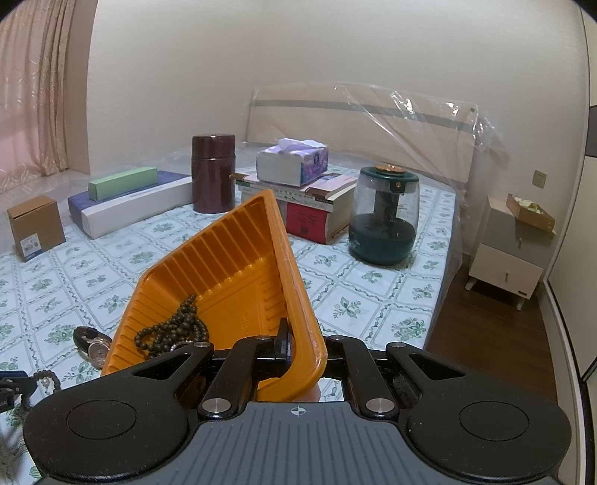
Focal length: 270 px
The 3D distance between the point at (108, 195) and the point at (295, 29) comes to 1783 millimetres.
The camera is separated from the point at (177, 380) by 63 millimetres.
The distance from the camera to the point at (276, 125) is 1789 millimetres.
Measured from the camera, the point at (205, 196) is 629 millimetres away.
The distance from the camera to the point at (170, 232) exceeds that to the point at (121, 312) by 224 millimetres.
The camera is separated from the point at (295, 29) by 1483 millimetres.
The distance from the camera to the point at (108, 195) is 563 millimetres.
